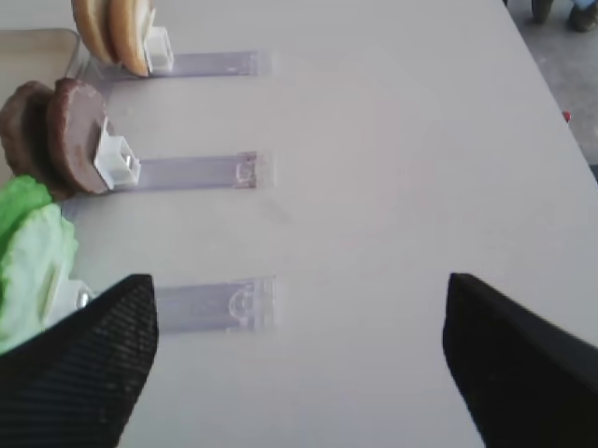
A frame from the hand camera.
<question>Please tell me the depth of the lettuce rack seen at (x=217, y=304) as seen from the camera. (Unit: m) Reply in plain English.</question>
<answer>The lettuce rack seen at (x=217, y=304) sits about 0.33 m away.</answer>
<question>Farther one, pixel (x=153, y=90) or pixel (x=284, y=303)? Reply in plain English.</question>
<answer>Looks like pixel (x=153, y=90).</answer>
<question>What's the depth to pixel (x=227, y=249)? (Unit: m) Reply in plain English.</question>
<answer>0.36 m, roughly.</answer>
